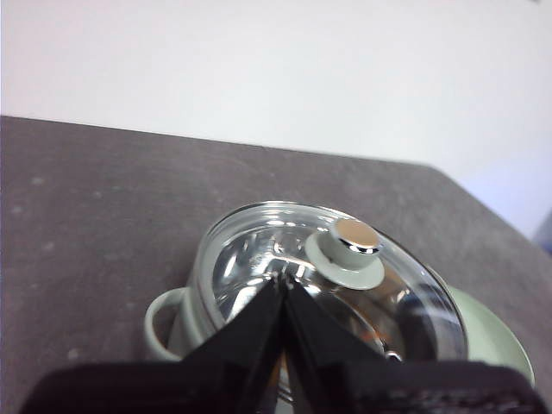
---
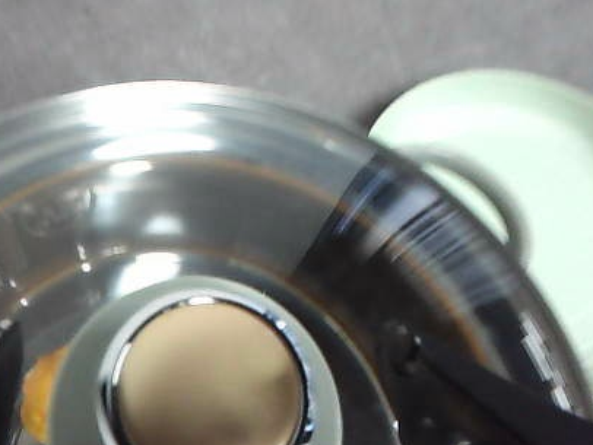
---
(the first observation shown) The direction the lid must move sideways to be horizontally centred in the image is left.
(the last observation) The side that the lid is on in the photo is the left.
